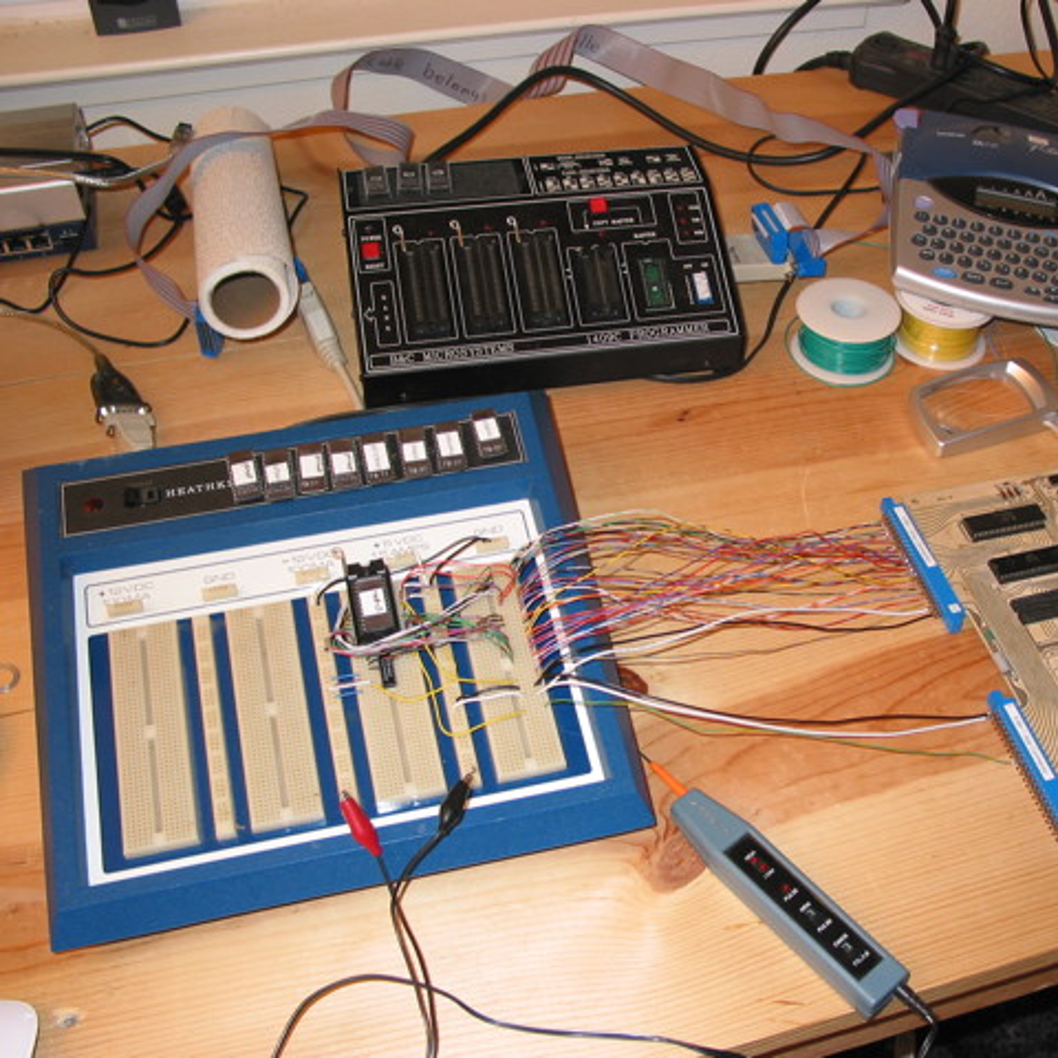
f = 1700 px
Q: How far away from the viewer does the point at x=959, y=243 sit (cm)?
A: 101.2
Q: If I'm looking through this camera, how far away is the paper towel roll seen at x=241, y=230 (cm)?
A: 93.9
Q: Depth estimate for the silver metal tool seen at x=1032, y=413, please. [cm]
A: 100.2
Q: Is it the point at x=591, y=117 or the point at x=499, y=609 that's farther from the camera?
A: point at x=591, y=117
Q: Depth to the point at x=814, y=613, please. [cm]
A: 91.7
